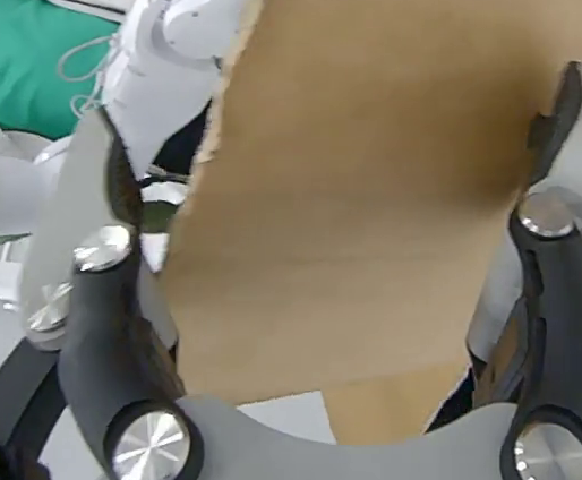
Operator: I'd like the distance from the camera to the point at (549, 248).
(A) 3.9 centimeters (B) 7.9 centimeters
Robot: (B) 7.9 centimeters
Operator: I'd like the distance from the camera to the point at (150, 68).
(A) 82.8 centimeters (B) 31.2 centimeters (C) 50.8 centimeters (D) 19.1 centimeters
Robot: (C) 50.8 centimeters
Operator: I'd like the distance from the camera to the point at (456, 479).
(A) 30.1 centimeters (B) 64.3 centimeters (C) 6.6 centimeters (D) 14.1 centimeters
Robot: (C) 6.6 centimeters
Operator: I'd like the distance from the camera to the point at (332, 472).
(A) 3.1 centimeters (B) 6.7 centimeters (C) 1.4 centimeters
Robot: (B) 6.7 centimeters
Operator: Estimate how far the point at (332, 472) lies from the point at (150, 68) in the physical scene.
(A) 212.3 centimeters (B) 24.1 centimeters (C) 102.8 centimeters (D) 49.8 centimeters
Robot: (D) 49.8 centimeters
